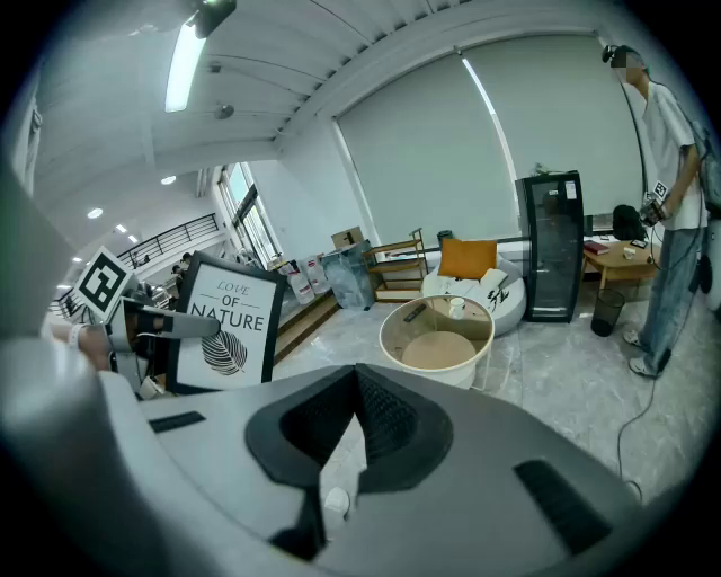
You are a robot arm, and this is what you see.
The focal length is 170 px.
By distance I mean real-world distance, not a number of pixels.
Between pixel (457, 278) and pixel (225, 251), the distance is 8.21 m.
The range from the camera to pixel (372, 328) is 1.80 m.
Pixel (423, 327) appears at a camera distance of 1.18 m.
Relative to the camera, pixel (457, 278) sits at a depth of 1.52 m.
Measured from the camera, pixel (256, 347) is 0.23 m away.
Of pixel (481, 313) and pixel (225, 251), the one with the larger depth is pixel (225, 251).
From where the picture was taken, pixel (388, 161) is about 1.78 m away.
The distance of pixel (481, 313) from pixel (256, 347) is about 1.03 m.
